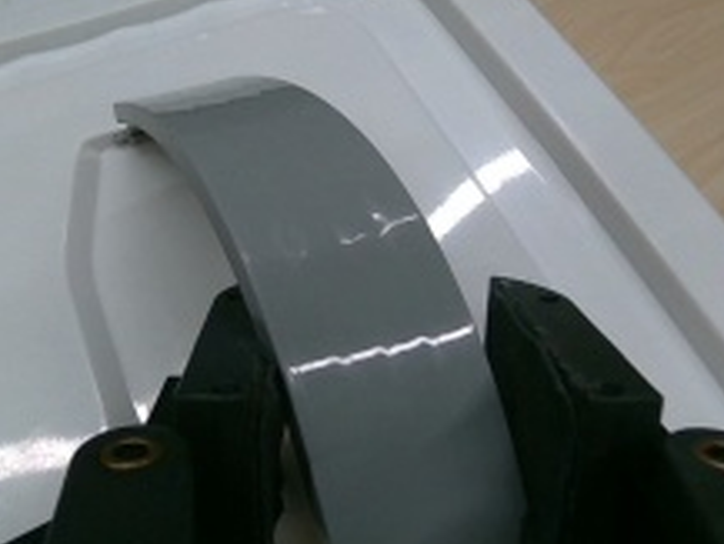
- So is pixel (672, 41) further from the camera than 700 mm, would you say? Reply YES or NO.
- NO
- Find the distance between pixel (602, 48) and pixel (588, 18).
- 21 mm
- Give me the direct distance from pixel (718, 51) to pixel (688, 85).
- 29 mm
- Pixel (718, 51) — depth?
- 353 mm
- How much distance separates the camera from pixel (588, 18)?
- 361 mm
